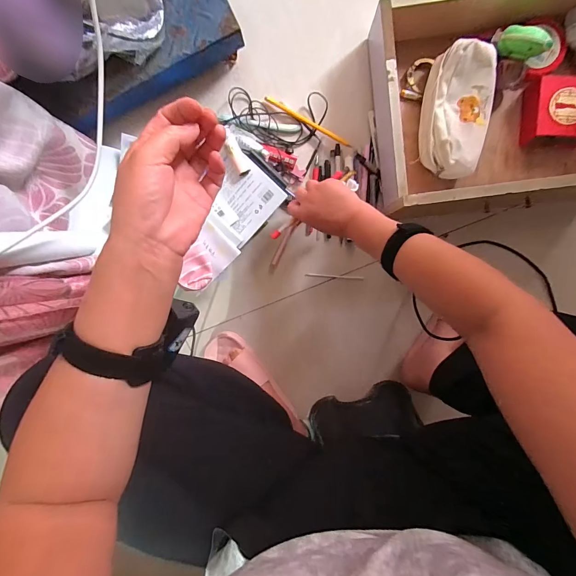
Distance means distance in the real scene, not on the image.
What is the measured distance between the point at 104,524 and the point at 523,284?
70.1 centimetres

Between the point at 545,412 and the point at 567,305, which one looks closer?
the point at 545,412

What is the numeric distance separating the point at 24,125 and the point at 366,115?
1.702 feet

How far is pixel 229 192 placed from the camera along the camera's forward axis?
0.546 metres

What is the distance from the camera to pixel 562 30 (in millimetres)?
515

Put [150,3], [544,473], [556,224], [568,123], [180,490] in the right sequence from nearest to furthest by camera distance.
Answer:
[544,473]
[180,490]
[150,3]
[568,123]
[556,224]

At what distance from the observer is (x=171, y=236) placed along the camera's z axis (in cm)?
24.2

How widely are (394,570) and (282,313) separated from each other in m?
0.454

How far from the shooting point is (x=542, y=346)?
9.40 inches

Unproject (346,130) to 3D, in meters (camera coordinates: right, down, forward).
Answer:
(0.106, -0.286, 0.583)

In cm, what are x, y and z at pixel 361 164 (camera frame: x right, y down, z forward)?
(13.1, -22.1, 57.0)

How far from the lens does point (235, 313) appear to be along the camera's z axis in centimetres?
63.2

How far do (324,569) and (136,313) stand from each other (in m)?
0.226

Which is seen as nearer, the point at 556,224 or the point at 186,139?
the point at 186,139

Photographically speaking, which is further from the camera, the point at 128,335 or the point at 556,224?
the point at 556,224

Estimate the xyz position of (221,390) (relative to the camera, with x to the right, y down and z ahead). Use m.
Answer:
(-0.092, 0.143, 0.445)

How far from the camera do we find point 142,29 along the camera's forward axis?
1.462ft

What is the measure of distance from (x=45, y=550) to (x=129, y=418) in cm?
8.9

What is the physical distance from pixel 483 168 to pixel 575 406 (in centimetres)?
47.9

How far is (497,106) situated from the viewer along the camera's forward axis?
1.780 feet

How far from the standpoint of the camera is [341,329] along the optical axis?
2.106ft

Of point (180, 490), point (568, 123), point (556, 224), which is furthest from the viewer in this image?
point (556, 224)

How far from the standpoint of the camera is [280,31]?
1.786 ft
